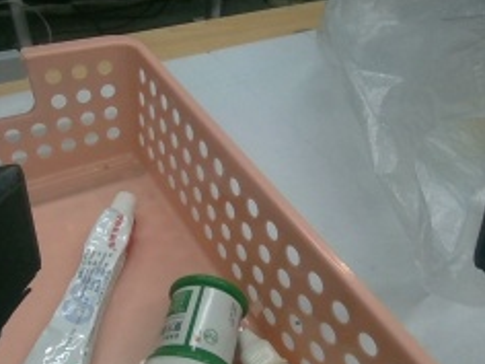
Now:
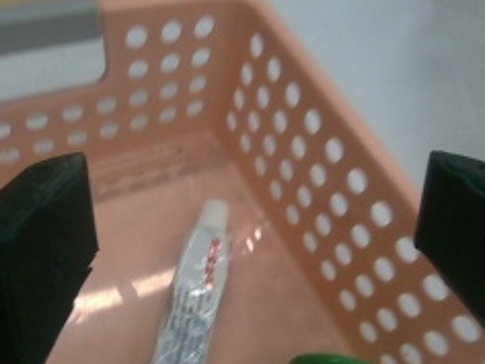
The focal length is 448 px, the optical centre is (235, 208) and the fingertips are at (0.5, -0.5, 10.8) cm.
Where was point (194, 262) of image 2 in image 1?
[101, 232]
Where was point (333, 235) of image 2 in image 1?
[205, 201]
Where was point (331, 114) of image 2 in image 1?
[198, 123]
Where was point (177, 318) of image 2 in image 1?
[84, 269]
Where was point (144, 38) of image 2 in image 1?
[59, 77]
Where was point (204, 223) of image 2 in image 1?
[113, 206]
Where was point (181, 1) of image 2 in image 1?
[83, 48]
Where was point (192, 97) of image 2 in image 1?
[108, 123]
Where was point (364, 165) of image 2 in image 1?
[221, 155]
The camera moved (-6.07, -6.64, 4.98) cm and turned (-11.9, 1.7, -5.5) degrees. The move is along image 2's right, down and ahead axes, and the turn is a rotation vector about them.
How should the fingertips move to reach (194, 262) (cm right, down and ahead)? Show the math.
Same point in image 1: (101, 232)
Lens distortion: small
With the camera's turn undone = (101, 232) rotated by (11.9, -1.7, 5.5) degrees = (87, 124)
Disparity in y = 124 − 262 = -138 px
Pixels from centre = 124 − 208 = -84 px
Depth = (focal length × move down − pixels from centre × move ahead) ÷ disparity = (448 × (-6.64) − (-84) × 4.98) ÷ (-138) = (-2974.72 − (-418.32)) ÷ (-138) = -2556.4 ÷ (-138) = 18.5 cm
Right of the camera = (x − centre x) × depth ÷ focal length = (194 − 235) × 18.5 ÷ 448 = -1.7 cm
Down from the camera = (y − centre y) × depth ÷ focal length = (262 − 208) × 18.5 ÷ 448 = 2.2 cm
From the fingertips = (right, down, depth) − fingertips = (-1.7, 2.2, 18.5) − (0.5, -0.5, 10.8) = (-2.2, 2.7, 7.7) cm
Is that point where the fingertips would close? no
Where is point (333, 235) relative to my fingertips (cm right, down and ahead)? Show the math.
Same point in image 1: (205, 201)
Lens distortion: small
With the camera's turn undone = (205, 201) rotated by (11.9, -1.7, 5.5) degrees = (196, 103)
Disparity in x = 196 − 333 = -137 px
Pixels from centre = 196 − 235 = -39 px
Depth = (focal length × move right − pixels from centre × move ahead) ÷ disparity = (448 × (-6.07) − (-39) × 4.98) ÷ (-137) = (-2719.36 − (-194.22)) ÷ (-137) = -2525.14 ÷ (-137) = 18.4 cm
Right of the camera = (x − centre x) × depth ÷ focal length = (333 − 235) × 18.4 ÷ 448 = 4.0 cm
Down from the camera = (y − centre y) × depth ÷ focal length = (235 − 208) × 18.4 ÷ 448 = 1.1 cm
From the fingertips = (right, down, depth) − fingertips = (4.0, 1.1, 18.4) − (0.5, -0.5, 10.8) = (3.5, 1.6, 7.6) cm
Is that point where the fingertips would close? no
